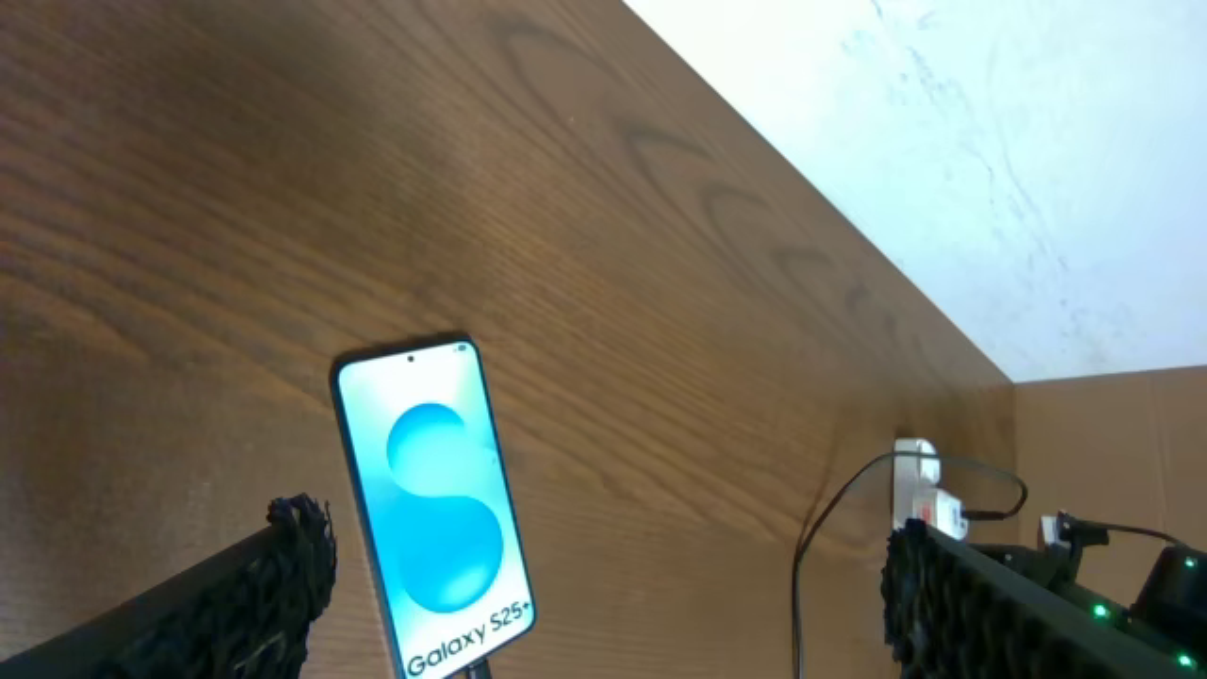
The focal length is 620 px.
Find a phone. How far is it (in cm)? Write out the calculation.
Position in the image: (408, 387)
Endpoints: (362, 522), (507, 491)
Size in pixels = sqrt((507 - 362)^2 + (522 - 491)^2) = 148 px
Physical size: about 7.4 cm
Distance from the camera = focal length * physical size / size in pixels = 620 * 7.4 / 148 = 31.0 cm
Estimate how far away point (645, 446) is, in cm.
40.9
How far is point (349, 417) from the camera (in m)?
0.275
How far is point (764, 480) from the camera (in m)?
0.494
